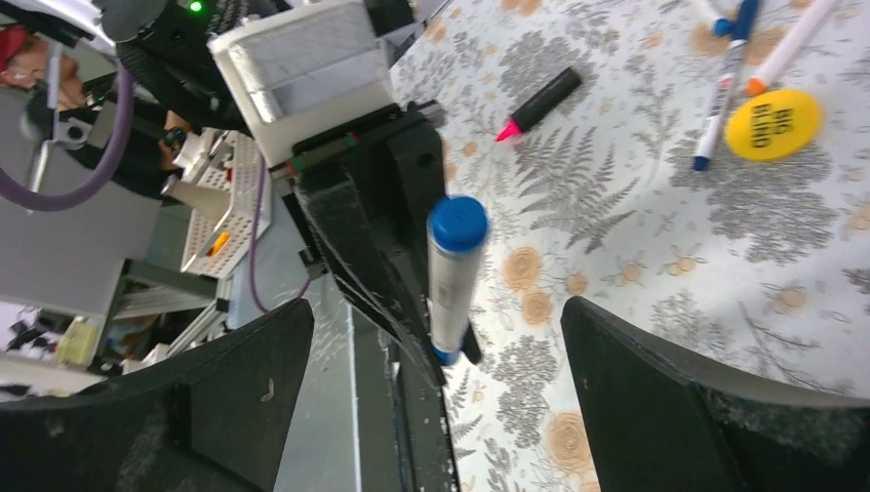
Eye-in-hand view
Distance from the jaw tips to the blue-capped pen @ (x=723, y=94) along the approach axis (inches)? Approximately 8.0 in.
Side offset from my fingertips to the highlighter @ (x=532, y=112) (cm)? 9.2 cm right to line up with the highlighter @ (x=532, y=112).
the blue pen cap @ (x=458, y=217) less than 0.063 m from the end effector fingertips Yes.
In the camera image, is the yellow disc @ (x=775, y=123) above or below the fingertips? The yellow disc @ (x=775, y=123) appears above the fingertips in the camera image.
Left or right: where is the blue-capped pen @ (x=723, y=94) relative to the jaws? Right, judging by the image.
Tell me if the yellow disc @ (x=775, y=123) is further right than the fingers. Yes.
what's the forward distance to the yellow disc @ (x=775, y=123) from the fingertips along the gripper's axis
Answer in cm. Approx. 16.3 cm.
